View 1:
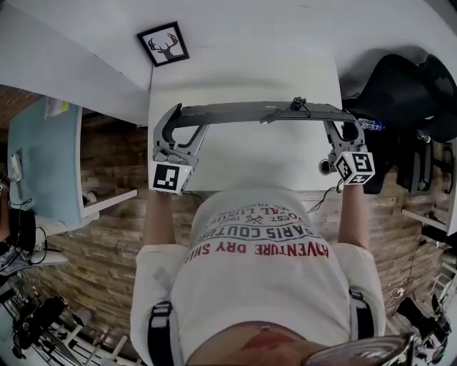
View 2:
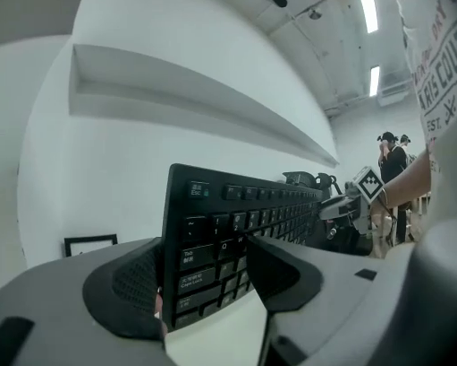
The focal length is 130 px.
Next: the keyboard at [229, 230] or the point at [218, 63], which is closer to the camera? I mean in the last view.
the keyboard at [229, 230]
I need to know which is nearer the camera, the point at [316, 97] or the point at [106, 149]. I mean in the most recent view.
the point at [106, 149]
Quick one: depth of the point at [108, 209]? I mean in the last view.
29.7 cm
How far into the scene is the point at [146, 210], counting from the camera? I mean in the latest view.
37.5 cm
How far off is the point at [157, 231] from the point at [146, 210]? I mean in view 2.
8.1 cm
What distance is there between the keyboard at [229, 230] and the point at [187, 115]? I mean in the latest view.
55.6 cm
